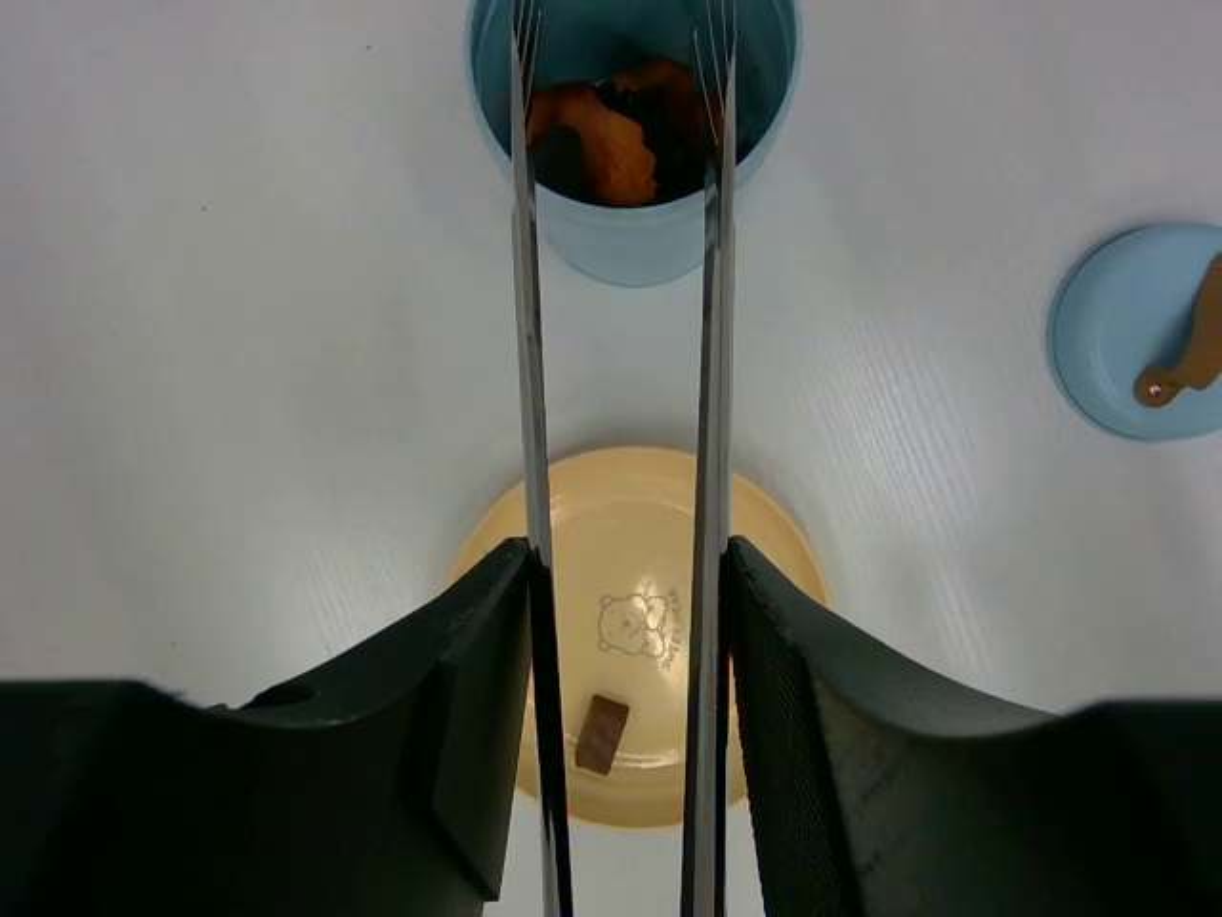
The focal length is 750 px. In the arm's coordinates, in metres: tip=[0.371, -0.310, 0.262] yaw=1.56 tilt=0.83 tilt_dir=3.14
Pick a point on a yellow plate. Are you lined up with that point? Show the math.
Yellow plate: at (621, 501)
Spot straight below the gripper: (634, 480)
Gap right in the picture ≈ -0.007 m
Gap up in the picture ≈ -0.011 m
Picture right, in the arm's axes = (cos(yaw), sin(yaw)) = (cos(1.56), sin(1.56)) = (0.011, 1.000)
Picture up, in the arm's axes = (-sin(yaw), cos(yaw)) = (-1.000, 0.011)
Move = gap right × picture right + gap up × picture up = -0.007 × (0.011, 1.000) + (-0.011) × (-1.000, 0.011) = (0.011, -0.007) m
New position = tip + move = (0.371, -0.310) + (0.011, -0.007) = (0.382, -0.317) m
Length of the move = √(0.011² + (-0.007)²) = 0.013 m
Lined up (within 0.02 m)? 0.013 < 0.02, so yes
